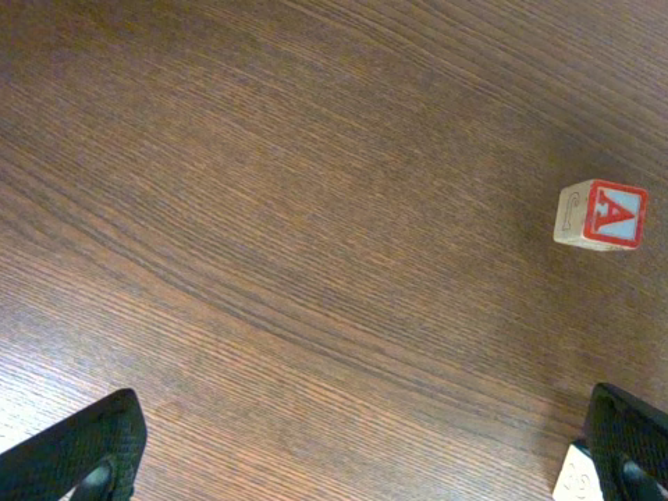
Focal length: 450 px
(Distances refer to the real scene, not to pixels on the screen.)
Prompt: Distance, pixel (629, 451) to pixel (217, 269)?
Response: Estimated: 201 millimeters.

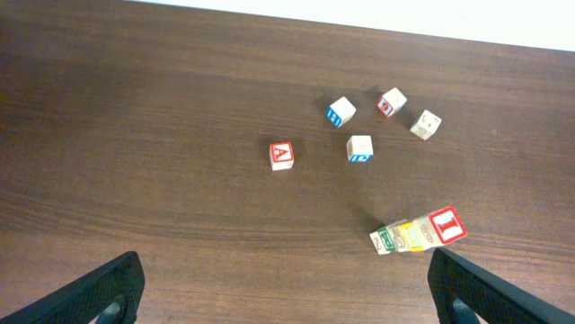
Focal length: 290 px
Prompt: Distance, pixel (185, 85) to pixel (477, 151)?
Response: Estimated: 498 millimeters.

